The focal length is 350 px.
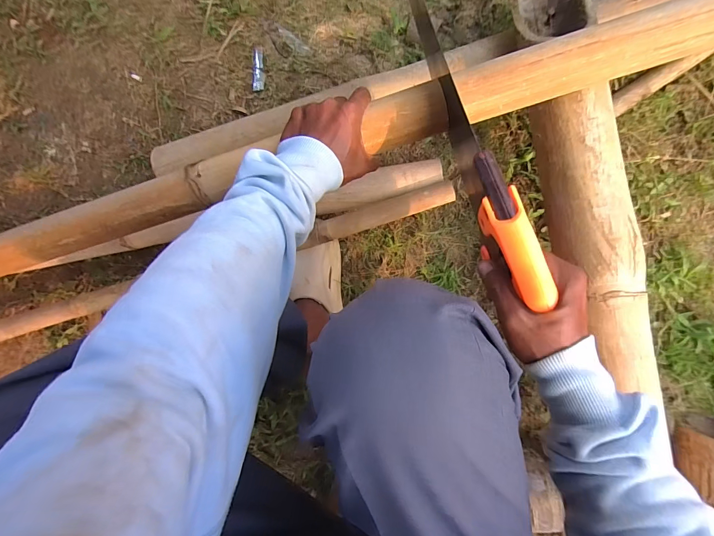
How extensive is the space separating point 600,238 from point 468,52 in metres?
0.325

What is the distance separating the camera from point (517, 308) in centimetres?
29.3

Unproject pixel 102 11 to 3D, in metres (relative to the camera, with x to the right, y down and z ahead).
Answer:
(-0.483, -0.486, 0.672)

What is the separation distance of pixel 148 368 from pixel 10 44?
2.895 feet

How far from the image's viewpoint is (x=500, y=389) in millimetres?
219

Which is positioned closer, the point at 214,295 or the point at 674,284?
the point at 214,295

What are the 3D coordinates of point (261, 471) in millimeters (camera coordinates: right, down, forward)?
(-92, 196, 341)

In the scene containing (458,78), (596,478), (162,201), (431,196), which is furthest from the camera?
(431,196)

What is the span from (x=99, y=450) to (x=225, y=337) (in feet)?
0.336

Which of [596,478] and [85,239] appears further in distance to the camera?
[85,239]

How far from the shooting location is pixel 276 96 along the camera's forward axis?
0.641 m

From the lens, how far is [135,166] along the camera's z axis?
664mm

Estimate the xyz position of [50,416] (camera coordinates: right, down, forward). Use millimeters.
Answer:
(-155, 75, 179)

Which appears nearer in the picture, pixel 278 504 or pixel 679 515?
pixel 679 515

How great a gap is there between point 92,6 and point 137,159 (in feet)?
1.018

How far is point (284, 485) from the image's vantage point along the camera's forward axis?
343 mm

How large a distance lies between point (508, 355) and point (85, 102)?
0.845 m

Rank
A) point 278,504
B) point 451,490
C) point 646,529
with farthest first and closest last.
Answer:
point 278,504 → point 646,529 → point 451,490

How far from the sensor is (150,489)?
0.173 metres

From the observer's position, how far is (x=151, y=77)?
658 millimetres

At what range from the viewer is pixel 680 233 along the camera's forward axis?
54.8 centimetres

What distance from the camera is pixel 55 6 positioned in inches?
26.99

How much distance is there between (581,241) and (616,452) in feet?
0.777
